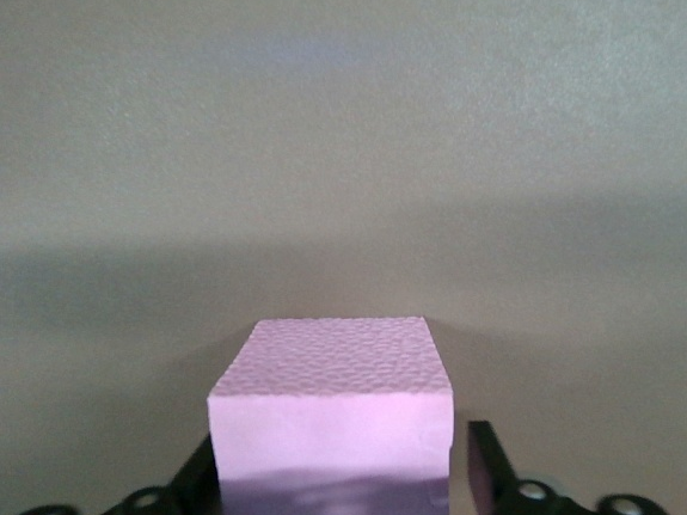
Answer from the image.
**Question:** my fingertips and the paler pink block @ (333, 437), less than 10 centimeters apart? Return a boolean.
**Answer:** true

